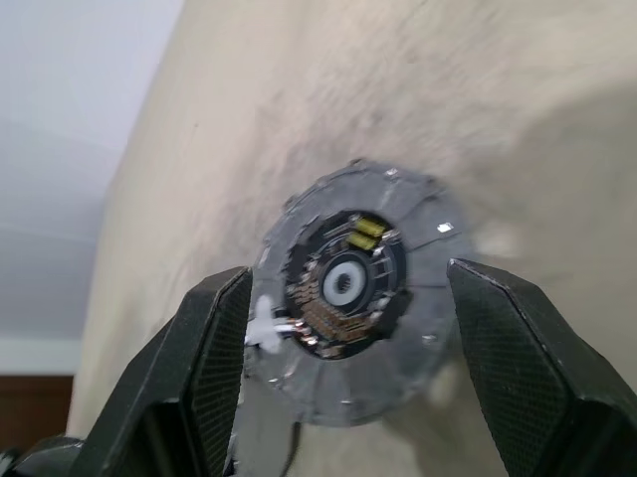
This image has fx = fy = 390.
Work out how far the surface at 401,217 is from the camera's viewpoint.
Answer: 12.9 cm.
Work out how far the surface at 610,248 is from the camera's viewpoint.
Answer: 8.2 cm.
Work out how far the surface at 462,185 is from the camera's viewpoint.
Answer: 11.6 cm.
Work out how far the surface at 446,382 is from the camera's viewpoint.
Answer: 10.5 cm.
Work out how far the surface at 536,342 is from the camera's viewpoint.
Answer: 6.6 cm.
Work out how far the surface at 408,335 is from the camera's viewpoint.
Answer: 11.4 cm.
